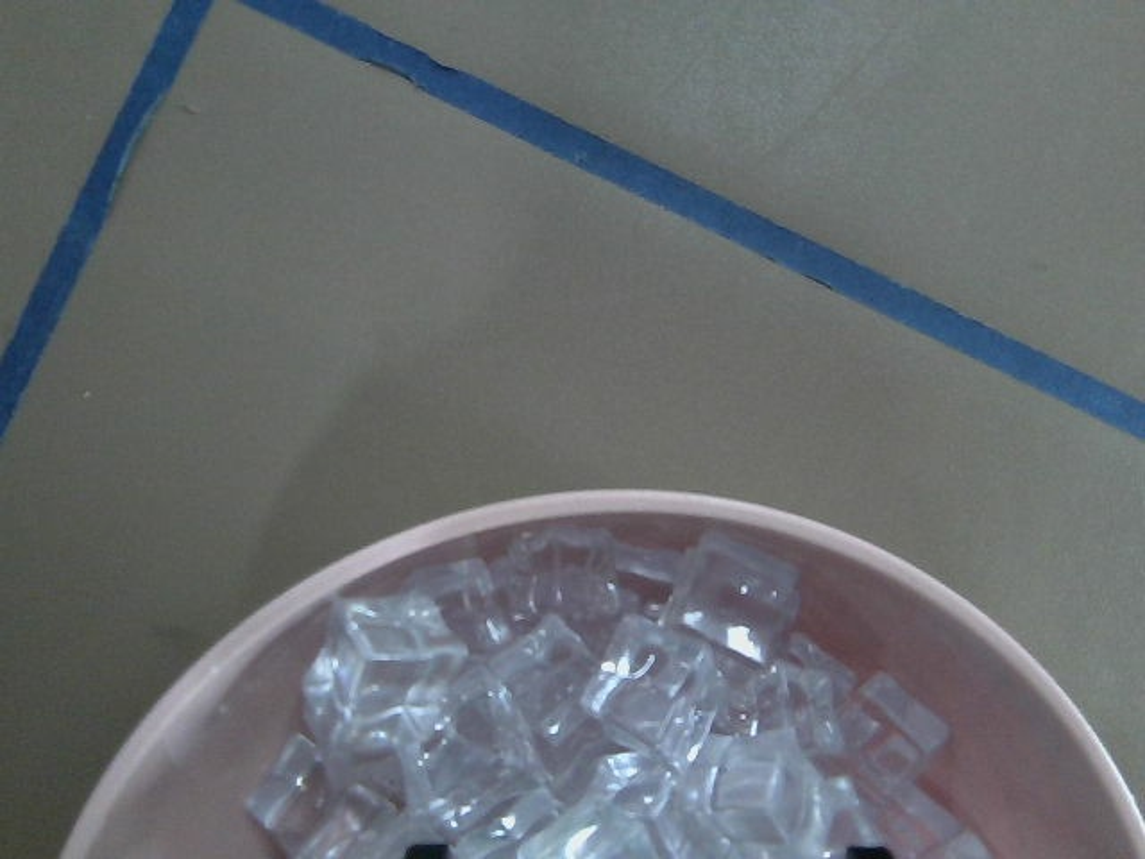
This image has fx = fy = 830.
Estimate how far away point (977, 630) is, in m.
0.141
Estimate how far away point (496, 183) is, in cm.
23.3
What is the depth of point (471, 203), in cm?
23.3
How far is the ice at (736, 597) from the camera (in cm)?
17.7
